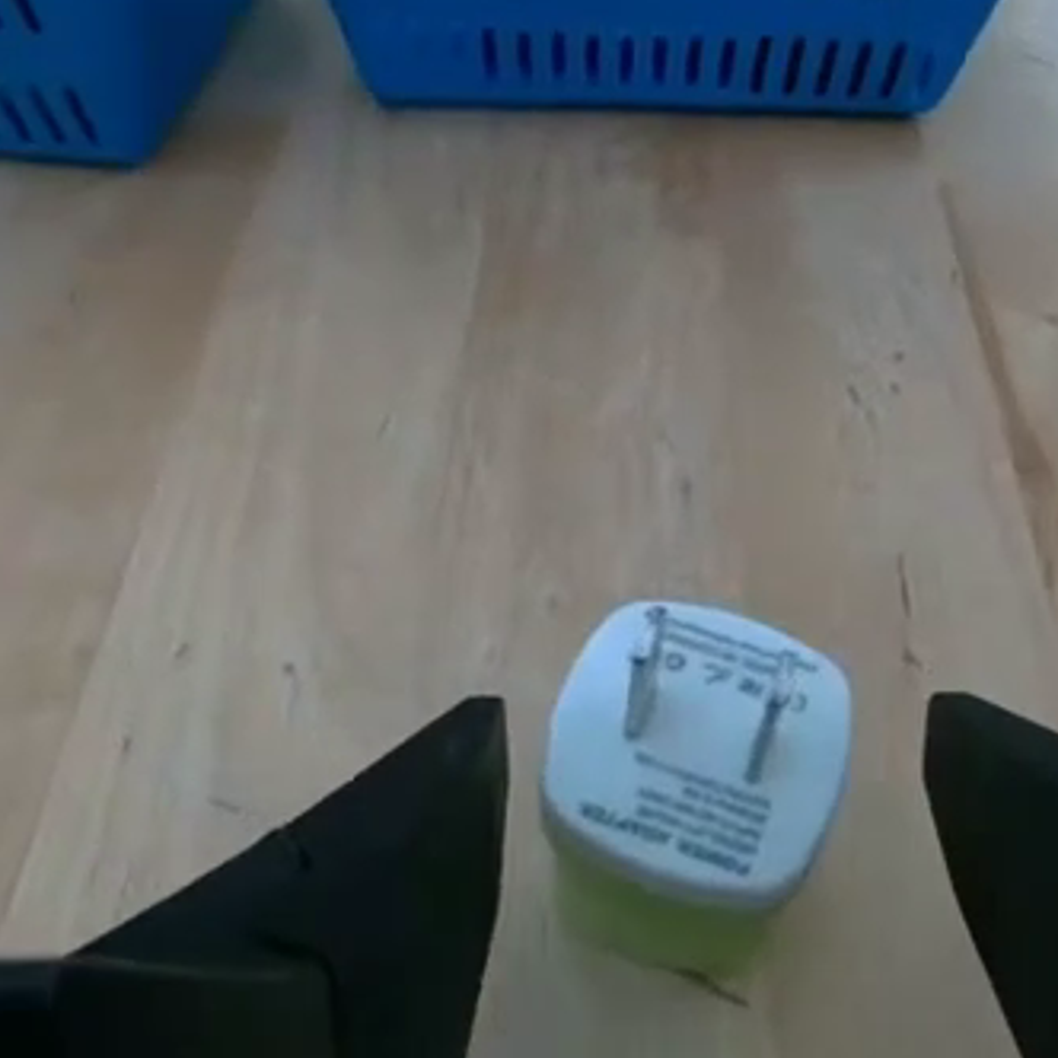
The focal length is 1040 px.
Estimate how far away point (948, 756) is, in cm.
10.0
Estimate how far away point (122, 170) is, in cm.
21.0
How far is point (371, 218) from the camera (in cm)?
20.3
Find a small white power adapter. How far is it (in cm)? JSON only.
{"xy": [696, 756], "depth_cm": 10.2}
